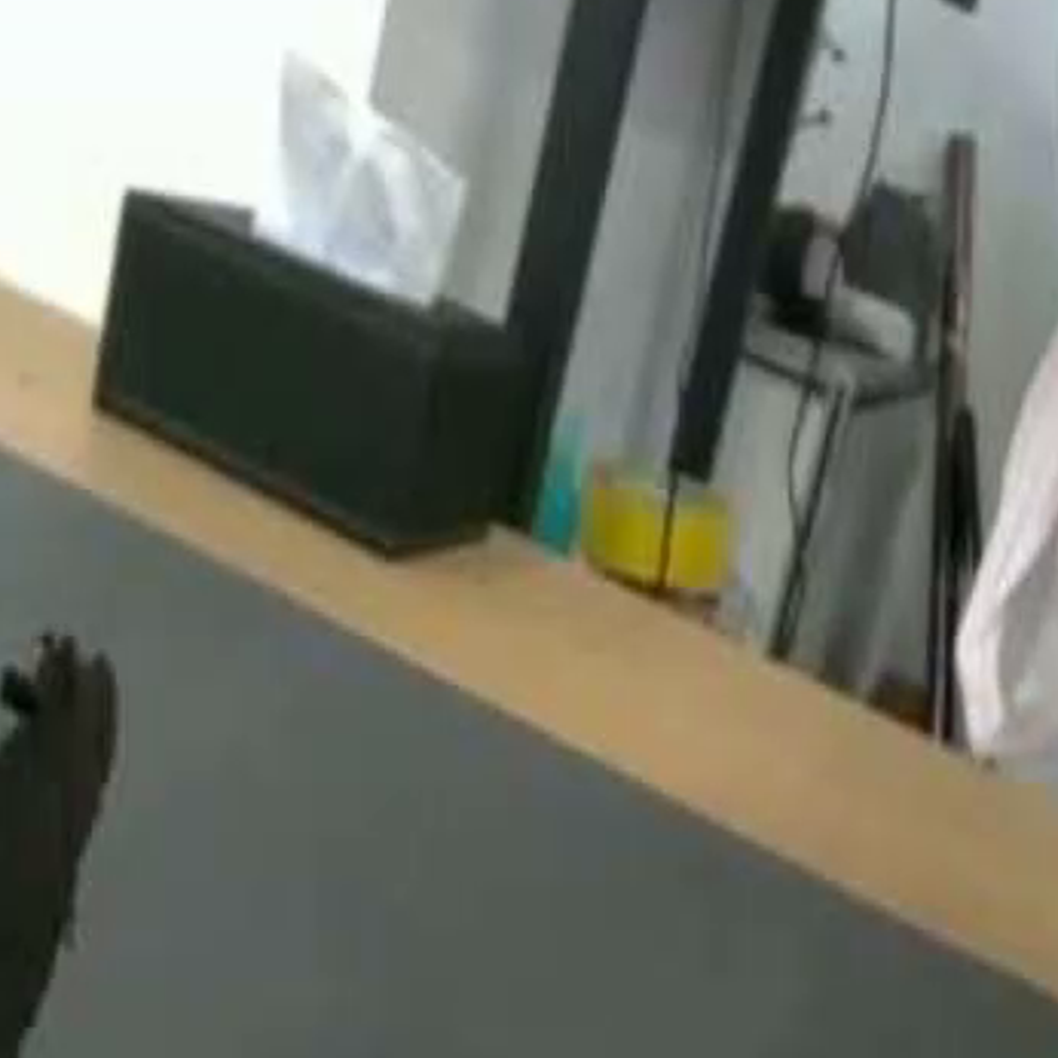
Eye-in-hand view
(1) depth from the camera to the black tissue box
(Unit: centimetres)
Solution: That's 84 cm.
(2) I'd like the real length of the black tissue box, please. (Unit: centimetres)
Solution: It measures roughly 26 cm.
